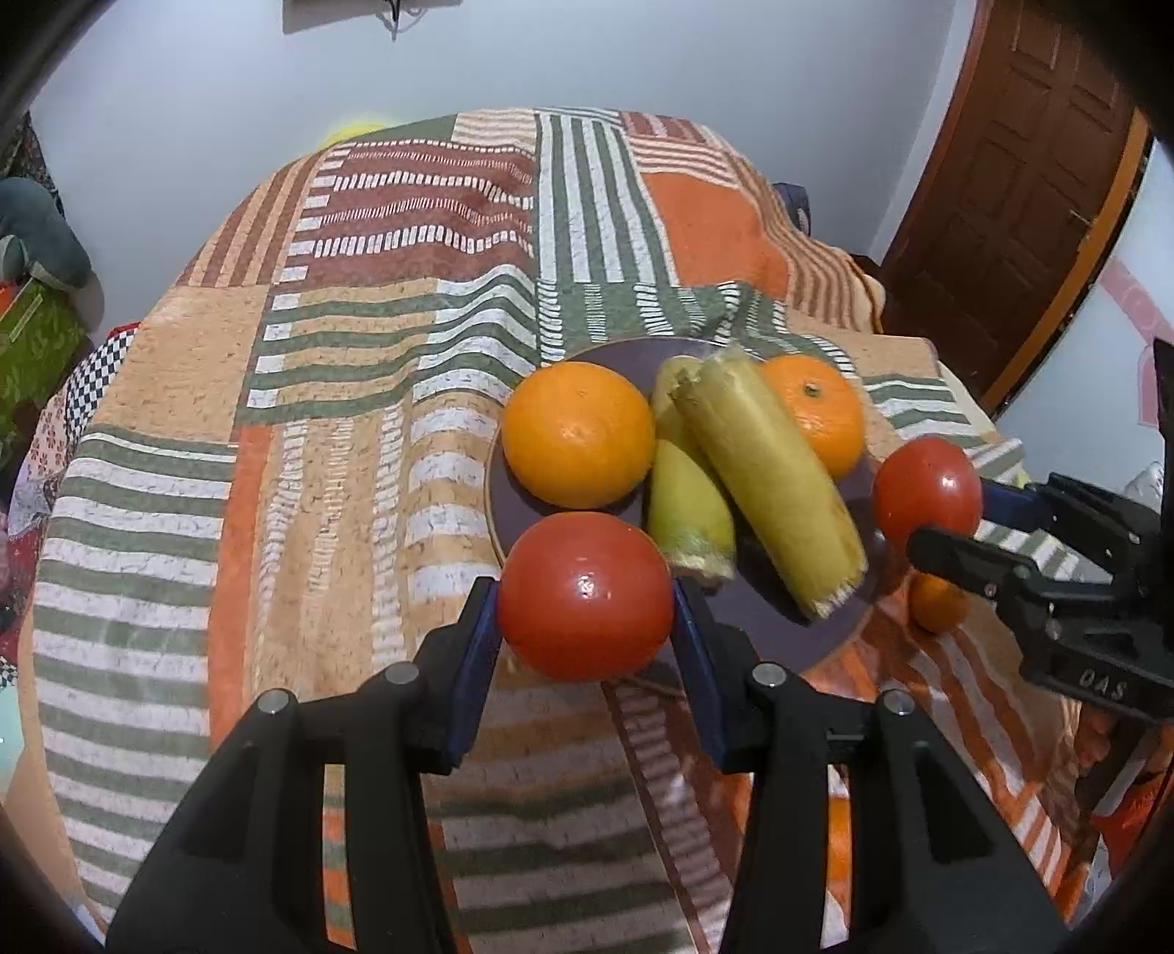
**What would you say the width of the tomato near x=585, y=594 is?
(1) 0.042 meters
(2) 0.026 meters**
1

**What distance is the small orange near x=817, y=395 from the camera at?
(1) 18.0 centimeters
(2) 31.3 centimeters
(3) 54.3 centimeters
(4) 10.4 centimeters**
1

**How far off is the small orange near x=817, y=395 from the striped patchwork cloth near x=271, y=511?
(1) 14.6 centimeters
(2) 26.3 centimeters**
2

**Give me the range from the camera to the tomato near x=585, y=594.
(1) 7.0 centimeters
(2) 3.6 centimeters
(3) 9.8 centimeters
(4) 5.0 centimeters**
3

